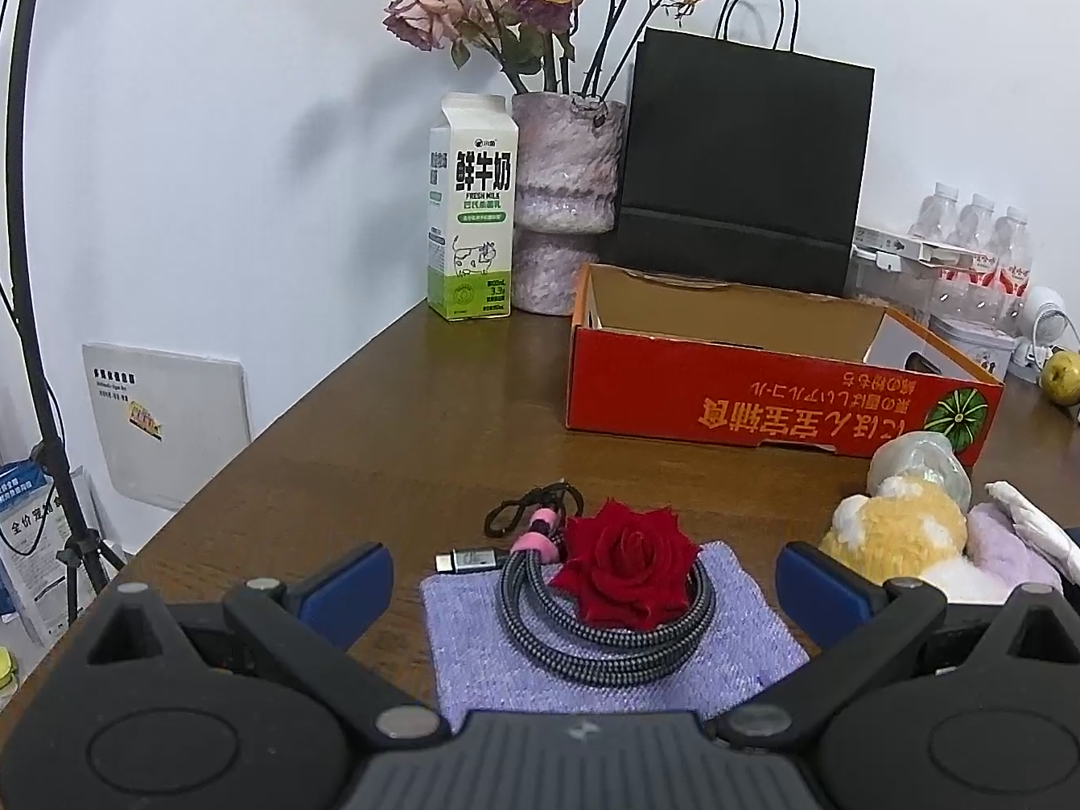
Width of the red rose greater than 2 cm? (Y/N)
Y
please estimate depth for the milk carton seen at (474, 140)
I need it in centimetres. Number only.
53.6
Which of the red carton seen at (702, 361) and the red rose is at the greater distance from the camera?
red carton
